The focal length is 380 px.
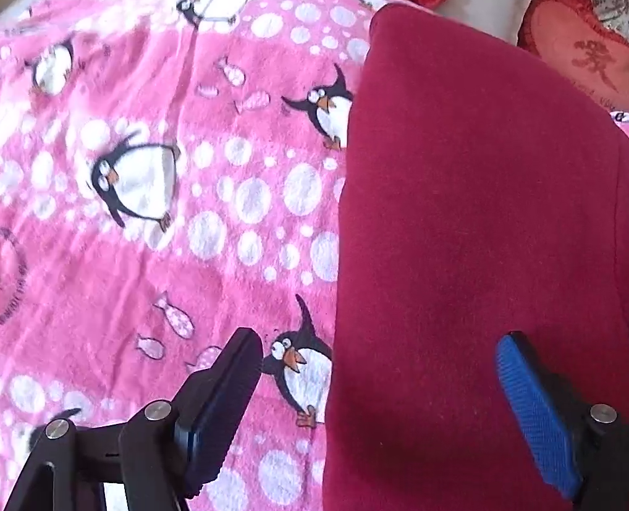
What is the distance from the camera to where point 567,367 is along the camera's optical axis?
4.90 inches

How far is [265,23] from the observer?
0.677 feet

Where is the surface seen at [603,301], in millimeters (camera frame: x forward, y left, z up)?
(136, -130, -23)

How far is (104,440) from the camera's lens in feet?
0.238

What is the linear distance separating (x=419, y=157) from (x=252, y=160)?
0.081 meters

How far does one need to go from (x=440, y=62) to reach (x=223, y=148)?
115 mm

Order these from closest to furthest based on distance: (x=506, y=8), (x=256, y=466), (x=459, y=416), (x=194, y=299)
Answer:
(x=459, y=416)
(x=256, y=466)
(x=194, y=299)
(x=506, y=8)

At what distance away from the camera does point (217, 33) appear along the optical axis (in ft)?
0.659

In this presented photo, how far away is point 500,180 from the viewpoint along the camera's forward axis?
14.6 centimetres

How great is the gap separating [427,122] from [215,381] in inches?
5.12

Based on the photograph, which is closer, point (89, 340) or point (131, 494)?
point (131, 494)

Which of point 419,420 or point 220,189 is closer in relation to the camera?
point 419,420

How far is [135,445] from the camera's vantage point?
0.067 m

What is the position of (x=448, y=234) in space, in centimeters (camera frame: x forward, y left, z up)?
(13.9, -5.1, 0.8)

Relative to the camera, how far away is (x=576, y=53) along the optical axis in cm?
57.0

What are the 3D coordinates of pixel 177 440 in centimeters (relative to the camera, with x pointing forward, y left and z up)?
(7.3, 3.1, -4.0)

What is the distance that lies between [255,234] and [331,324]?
5.6cm

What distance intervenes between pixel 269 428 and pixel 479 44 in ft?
0.706

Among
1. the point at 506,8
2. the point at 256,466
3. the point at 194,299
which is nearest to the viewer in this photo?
the point at 256,466

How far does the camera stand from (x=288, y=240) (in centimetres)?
18.2

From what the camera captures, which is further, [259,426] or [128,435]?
[259,426]

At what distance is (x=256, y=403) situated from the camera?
0.524ft

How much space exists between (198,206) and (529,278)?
0.154 meters
